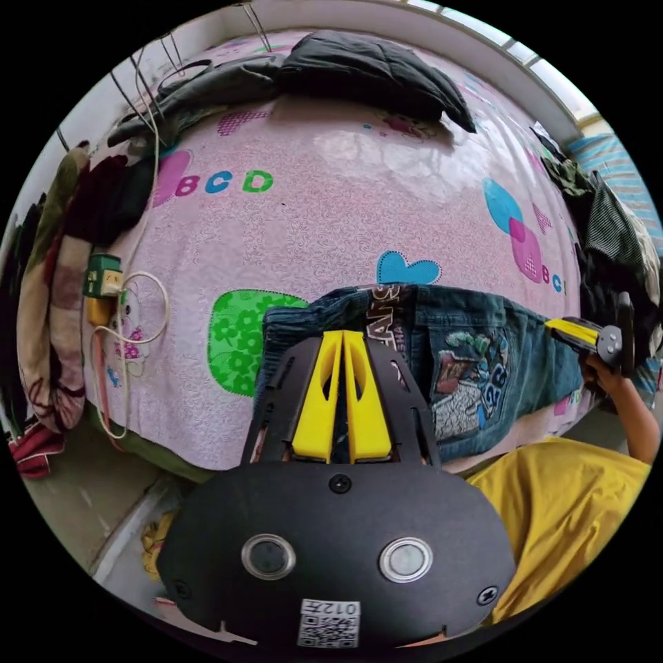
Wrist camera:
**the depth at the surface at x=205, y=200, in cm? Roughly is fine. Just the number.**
19

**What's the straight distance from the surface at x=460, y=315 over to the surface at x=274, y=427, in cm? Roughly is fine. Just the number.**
22

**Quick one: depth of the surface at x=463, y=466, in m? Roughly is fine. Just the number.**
0.24

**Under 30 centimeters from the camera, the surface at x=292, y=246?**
yes

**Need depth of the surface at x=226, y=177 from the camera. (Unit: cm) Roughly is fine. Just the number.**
19

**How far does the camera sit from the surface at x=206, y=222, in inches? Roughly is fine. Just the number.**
7

